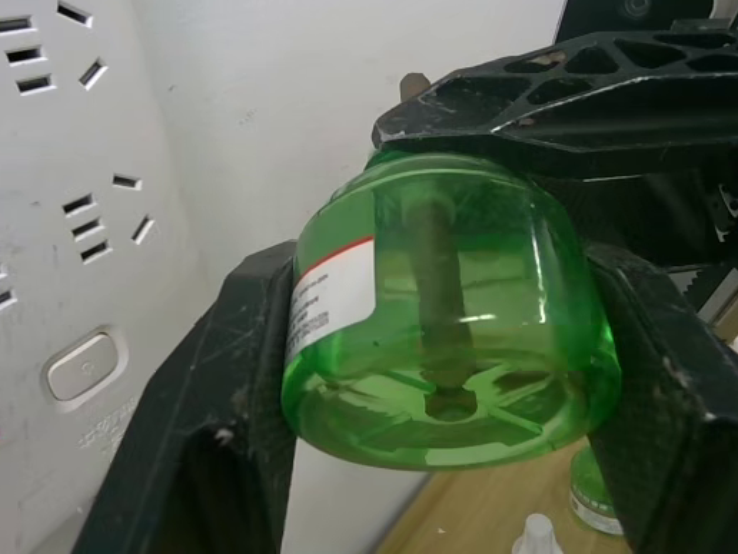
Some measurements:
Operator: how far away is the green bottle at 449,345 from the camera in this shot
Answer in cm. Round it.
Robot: about 6 centimetres
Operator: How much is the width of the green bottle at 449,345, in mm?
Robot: about 39 millimetres
